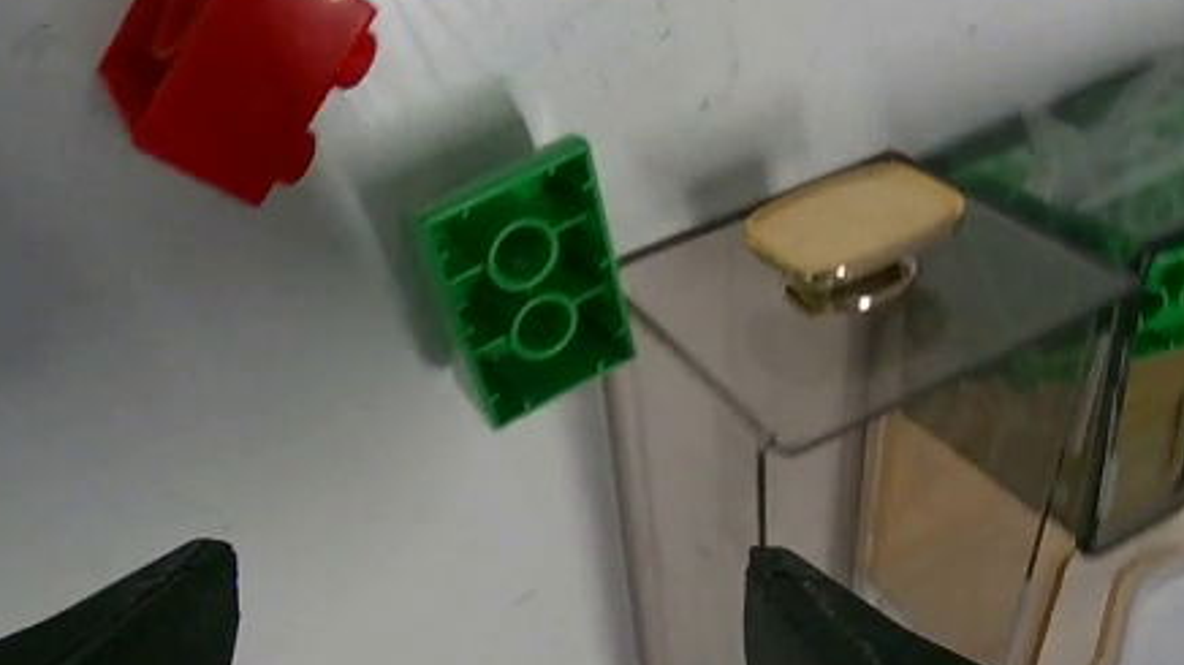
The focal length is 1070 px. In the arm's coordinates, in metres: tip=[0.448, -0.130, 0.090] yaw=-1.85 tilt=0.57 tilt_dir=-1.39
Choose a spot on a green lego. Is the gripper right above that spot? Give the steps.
Green lego: at (517, 248)
Spot straight below the gripper: (308, 340)
Error right in the picture ~ 0.033 m
Error up in the picture ~ 0.019 m
Picture right, in the arm's axes = (cos(yaw), sin(yaw)) = (cos(-1.85), sin(-1.85)) = (-0.276, -0.961)
Picture up, in the arm's axes = (-sin(yaw), cos(yaw)) = (0.961, -0.276)
Move = error right * picture right + error up * picture up = 0.033 * (-0.276, -0.961) + 0.019 * (0.961, -0.276) = (0.009, -0.037) m
Target = tip + move = (0.448, -0.130) + (0.009, -0.037) = (0.457, -0.167) m
Length of the move = sqrt(0.009**2 + (-0.037)**2) = 0.038 m
Lined up (within 0.02 m)? 0.038 >= 0.02, so no
